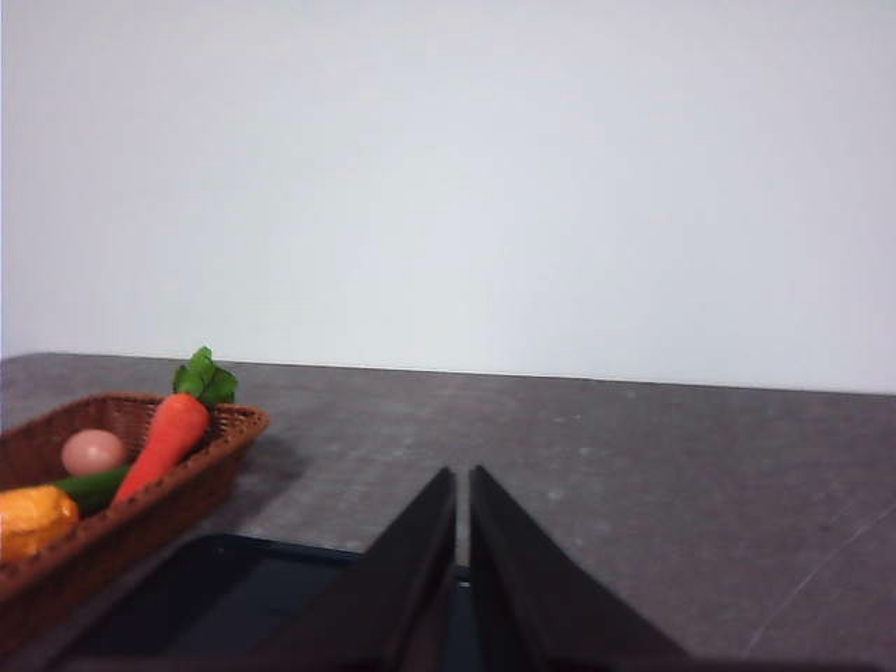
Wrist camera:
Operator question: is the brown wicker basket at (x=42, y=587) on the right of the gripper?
no

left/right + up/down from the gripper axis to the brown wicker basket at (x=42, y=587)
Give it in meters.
left: 0.235 / down: 0.189

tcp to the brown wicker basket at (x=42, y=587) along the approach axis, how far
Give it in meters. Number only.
0.176

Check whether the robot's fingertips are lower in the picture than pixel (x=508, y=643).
no

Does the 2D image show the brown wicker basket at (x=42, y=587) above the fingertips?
no

